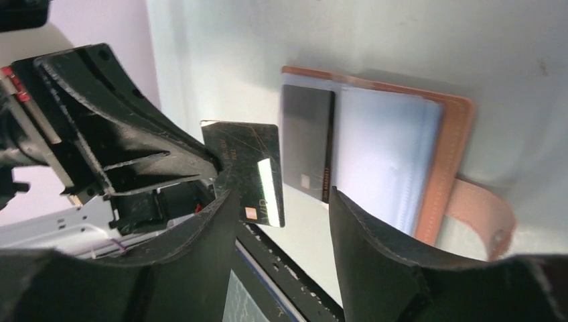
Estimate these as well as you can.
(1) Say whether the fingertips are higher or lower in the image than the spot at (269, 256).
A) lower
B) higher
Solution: B) higher
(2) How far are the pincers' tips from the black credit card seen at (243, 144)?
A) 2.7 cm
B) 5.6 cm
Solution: B) 5.6 cm
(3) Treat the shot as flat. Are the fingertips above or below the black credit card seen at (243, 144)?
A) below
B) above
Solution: A) below
